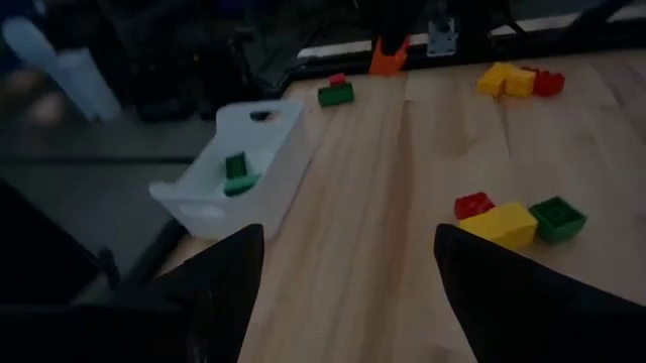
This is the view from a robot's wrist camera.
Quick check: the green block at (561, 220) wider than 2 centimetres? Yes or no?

yes

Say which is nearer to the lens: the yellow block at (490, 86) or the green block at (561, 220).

the green block

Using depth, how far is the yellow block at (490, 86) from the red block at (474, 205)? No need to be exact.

26 centimetres

